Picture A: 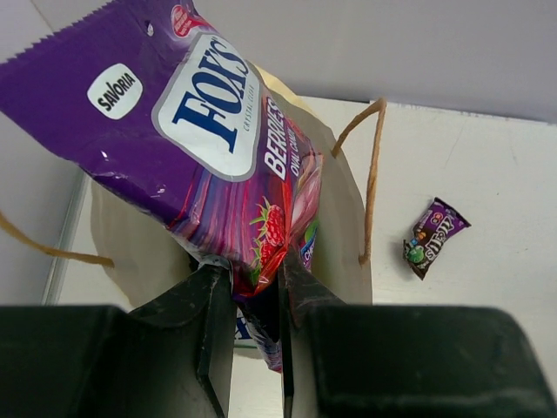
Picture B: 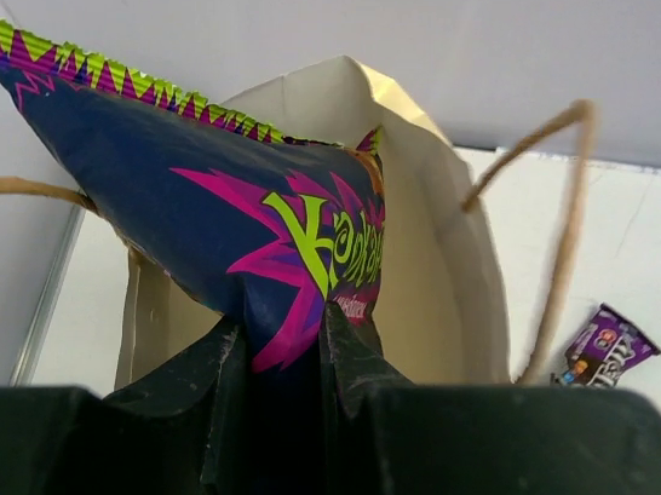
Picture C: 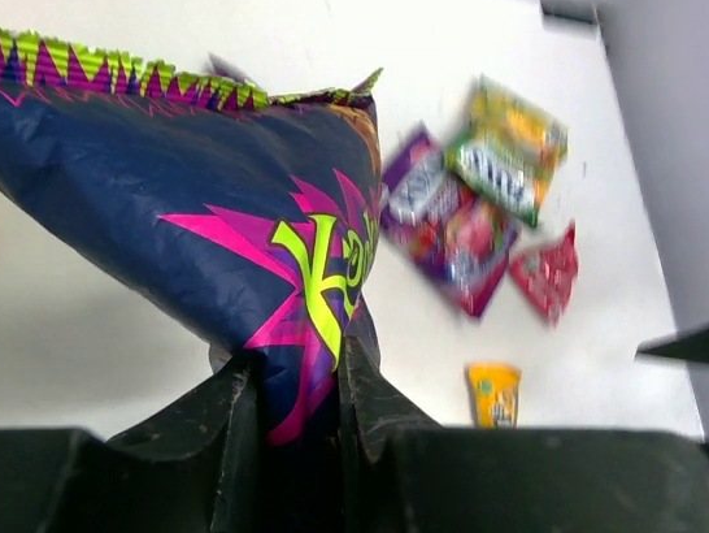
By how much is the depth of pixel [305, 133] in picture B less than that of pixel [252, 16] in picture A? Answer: 20.1 centimeters
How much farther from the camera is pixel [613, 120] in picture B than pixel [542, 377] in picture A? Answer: 43.4 centimeters
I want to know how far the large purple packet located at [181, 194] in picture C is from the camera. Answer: about 10.9 centimeters
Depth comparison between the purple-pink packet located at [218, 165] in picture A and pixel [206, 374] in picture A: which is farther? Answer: the purple-pink packet located at [218, 165] in picture A
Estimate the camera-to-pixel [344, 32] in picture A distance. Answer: about 43.6 centimeters
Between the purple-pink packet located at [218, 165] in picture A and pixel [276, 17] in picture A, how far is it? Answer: about 38.8 centimeters
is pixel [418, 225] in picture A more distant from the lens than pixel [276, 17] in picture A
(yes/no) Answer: yes
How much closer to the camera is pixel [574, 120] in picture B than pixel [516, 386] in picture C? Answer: 8.3 centimeters
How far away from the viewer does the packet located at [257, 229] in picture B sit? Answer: about 11.4 centimeters
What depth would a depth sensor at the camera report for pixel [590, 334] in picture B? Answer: about 43.6 centimeters
